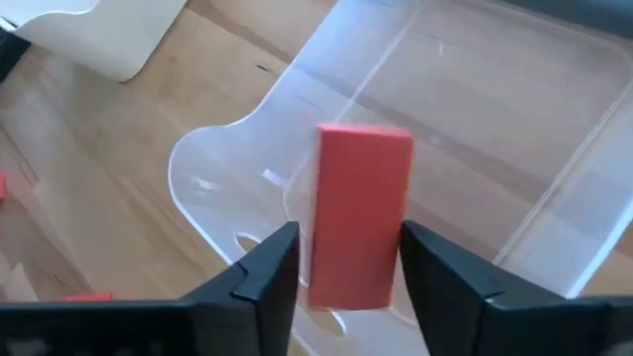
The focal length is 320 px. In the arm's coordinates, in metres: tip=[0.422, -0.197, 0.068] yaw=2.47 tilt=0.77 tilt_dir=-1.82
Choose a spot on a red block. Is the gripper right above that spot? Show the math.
Red block: pixel (361, 214)
Going straight down, the gripper lands at: (352, 233)
Error right in the image ≈ 0.007 m
Error up in the image ≈ 0.003 m
Image right, in the arm's axes = (cos(yaw), sin(yaw)) = (cos(2.47), sin(2.47)) = (-0.783, 0.622)
Image up, in the arm's axes = (-sin(yaw), cos(yaw)) = (-0.622, -0.783)
Move = error right · image right + error up · image up = 0.007 · (-0.783, 0.622) + 0.003 · (-0.622, -0.783) = (-0.007, 0.002) m
Target = tip + move = (0.422, -0.197) + (-0.007, 0.002) = (0.415, -0.195) m
Distance to move = √((-0.007)² + 0.002²) = 0.007 m
Lined up (within 0.02 m)? 0.007 < 0.02, so yes
